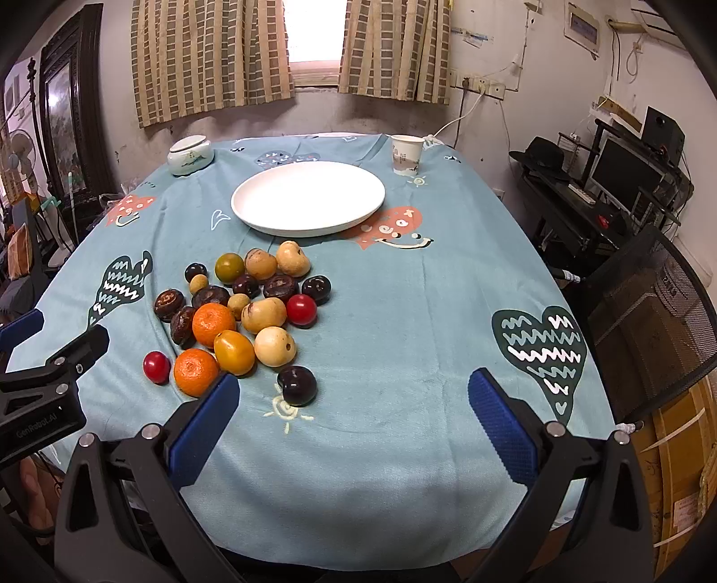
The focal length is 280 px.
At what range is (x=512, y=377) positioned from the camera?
0.231m

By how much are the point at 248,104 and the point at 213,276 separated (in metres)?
1.017

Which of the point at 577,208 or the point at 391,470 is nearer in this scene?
the point at 391,470

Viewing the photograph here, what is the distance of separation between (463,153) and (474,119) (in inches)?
7.58

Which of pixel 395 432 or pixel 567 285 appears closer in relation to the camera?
pixel 395 432

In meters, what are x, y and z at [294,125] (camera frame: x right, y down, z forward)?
(-0.287, -0.792, 1.111)

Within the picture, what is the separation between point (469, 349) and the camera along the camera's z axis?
0.853ft

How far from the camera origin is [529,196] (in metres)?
1.020

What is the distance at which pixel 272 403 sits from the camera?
219 mm

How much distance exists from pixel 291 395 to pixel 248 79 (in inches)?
48.63

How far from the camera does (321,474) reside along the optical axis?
17.8cm

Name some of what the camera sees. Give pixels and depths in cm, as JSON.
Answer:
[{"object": "dark plum", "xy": [297, 386], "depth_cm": 21.3}]

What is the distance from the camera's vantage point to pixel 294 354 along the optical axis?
0.800 ft

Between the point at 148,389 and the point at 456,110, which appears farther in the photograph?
the point at 456,110

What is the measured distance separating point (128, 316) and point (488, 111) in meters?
1.497

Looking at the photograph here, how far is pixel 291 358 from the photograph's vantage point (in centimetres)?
24.0

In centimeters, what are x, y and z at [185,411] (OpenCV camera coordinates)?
(-5.7, 4.0, 7.4)

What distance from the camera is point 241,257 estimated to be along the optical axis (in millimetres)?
351
